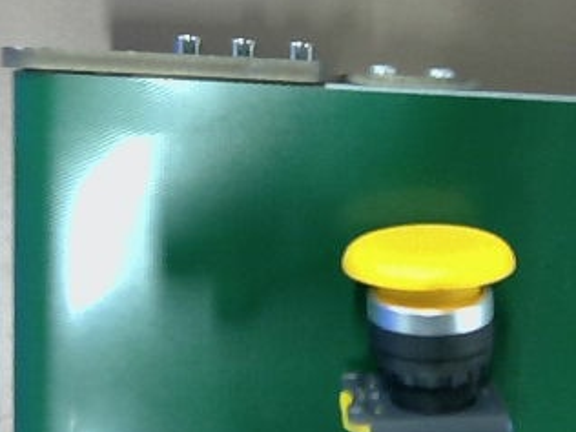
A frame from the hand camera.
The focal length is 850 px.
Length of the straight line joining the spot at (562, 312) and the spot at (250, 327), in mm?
about 81 mm
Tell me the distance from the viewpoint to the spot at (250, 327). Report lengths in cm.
about 22.1 cm
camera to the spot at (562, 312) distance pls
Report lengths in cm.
about 22.0 cm
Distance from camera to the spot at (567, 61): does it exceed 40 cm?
nope
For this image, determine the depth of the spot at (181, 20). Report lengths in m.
about 0.274 m
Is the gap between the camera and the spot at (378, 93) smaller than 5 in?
nope
